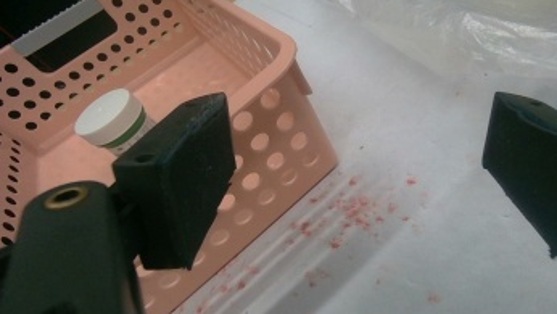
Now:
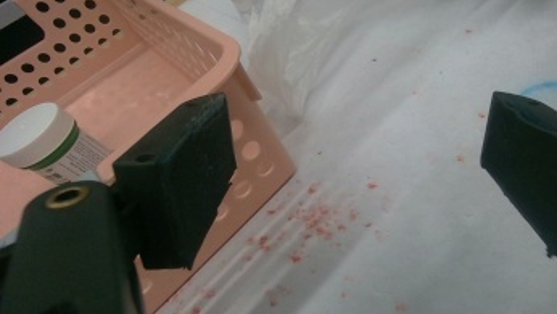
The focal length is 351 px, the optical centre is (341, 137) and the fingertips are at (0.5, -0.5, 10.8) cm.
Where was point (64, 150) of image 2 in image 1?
[133, 131]
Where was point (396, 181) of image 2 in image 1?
[435, 178]
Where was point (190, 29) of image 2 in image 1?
[247, 25]
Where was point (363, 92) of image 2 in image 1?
[408, 90]
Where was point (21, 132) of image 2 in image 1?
[99, 115]
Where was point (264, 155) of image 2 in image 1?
[310, 146]
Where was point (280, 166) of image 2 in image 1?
[324, 158]
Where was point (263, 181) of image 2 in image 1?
[307, 170]
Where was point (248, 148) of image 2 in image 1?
[296, 139]
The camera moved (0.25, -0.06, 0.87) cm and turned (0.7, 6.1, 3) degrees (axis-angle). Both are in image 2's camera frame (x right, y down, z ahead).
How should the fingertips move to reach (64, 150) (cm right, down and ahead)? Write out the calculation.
In image 1: (133, 131)
Lens distortion: small, but there's too little parallax to triangulate reliably
Depth by eye ≈ 20.2 cm
Right of the camera ≈ -16.2 cm
Down from the camera ≈ 0.7 cm
From the fingertips = (right, down, depth) − fingertips = (-16.2, 0.7, 20.2) − (0.5, -0.5, 10.8) = (-16.7, 1.2, 9.4) cm
Would the fingertips close on that exact spot? no
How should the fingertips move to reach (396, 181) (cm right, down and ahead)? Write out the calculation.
In image 1: (435, 178)
Lens distortion: small
Without the rotation = (435, 178) rotated by (-0.7, -6.1, -3) degrees = (398, 177)
Parallax in y = 177 − 181 = -4 px, too small to triangulate
Depth by eye ≈ 17.3 cm
Right of the camera = (x − centre x) × depth / focal length = (396 − 341) × 17.3 / 351 = 2.7 cm
Down from the camera = (y − centre y) × depth / focal length = (181 − 137) × 17.3 / 351 = 2.2 cm
From the fingertips = (right, down, depth) − fingertips = (2.7, 2.2, 17.3) − (0.5, -0.5, 10.8) = (2.2, 2.7, 6.5) cm
Would the fingertips close on that exact spot? no
